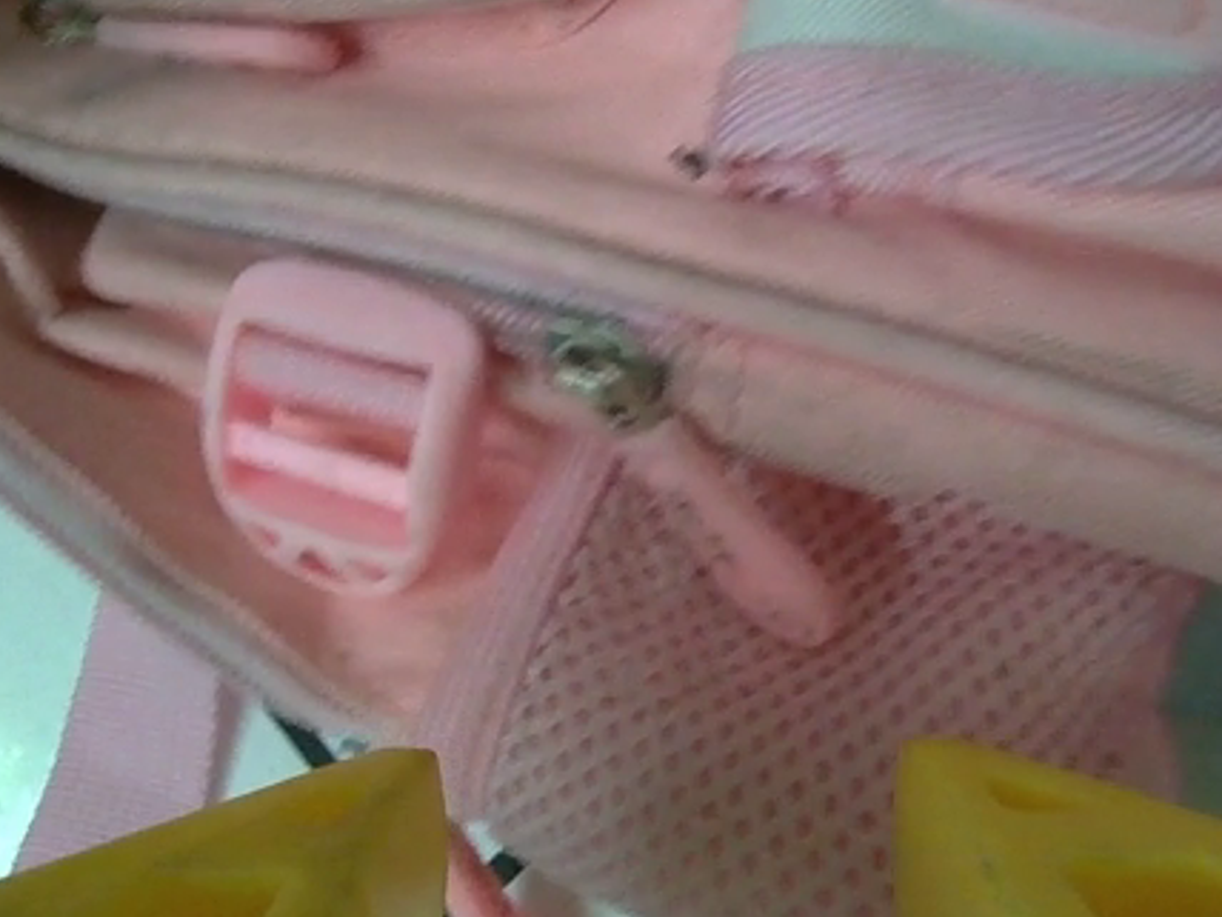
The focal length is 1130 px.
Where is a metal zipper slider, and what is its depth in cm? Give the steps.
Pixel: (598, 361)
Endpoints: (566, 324), (828, 638)
Size in pixels = sqrt((828 - 566)^2 + (638 - 324)^2) = 409 px
Actual size ≈ 4.1 cm
Distance = focal length * actual size / size in pixels = 1130 * 4.1 / 409 = 11.3 cm
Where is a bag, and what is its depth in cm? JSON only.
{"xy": [669, 238], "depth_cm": 11.5}
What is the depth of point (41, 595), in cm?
17.0
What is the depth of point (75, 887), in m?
0.068
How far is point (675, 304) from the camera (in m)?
0.114
